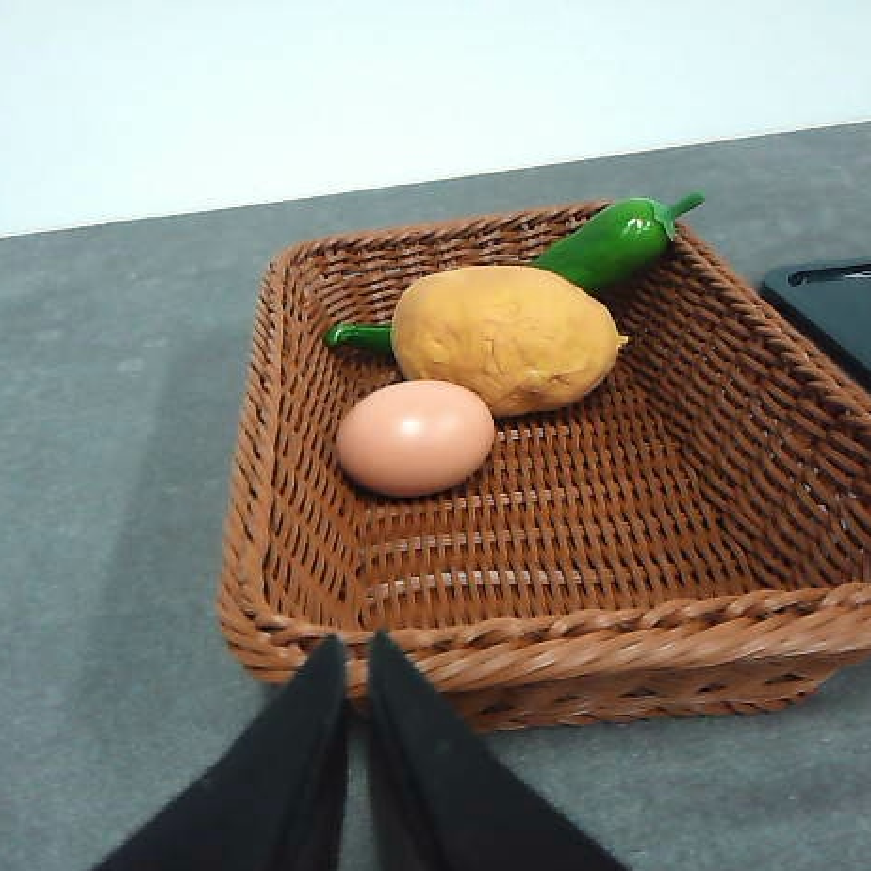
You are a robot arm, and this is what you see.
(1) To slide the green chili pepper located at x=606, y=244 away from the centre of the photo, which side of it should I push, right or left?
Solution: left
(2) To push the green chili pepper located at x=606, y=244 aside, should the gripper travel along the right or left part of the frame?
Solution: right
